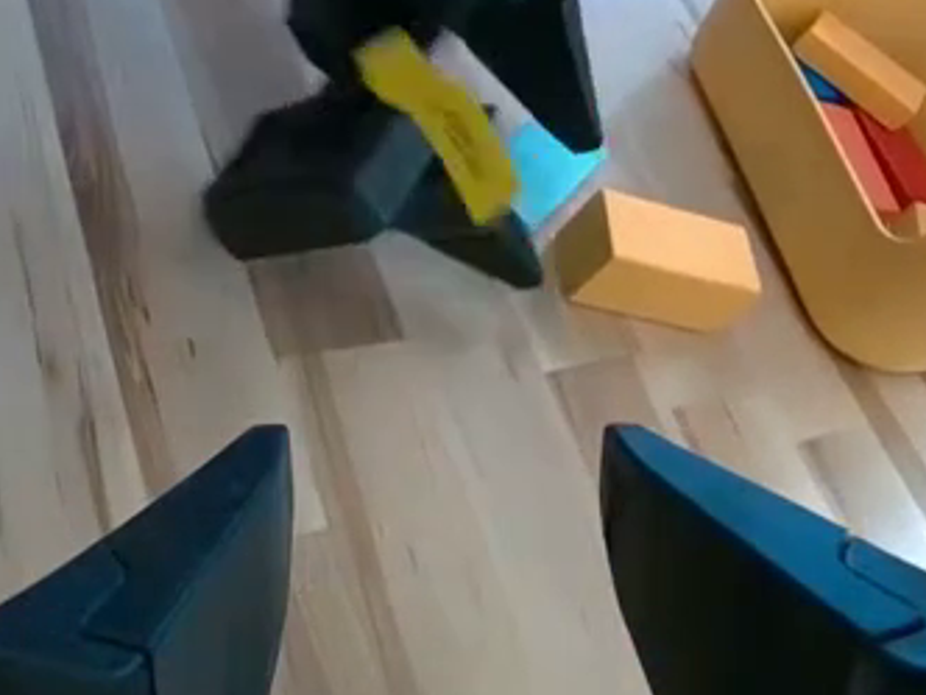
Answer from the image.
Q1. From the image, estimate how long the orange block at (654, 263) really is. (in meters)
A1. 0.07 m

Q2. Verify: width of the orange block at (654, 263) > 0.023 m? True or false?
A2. true

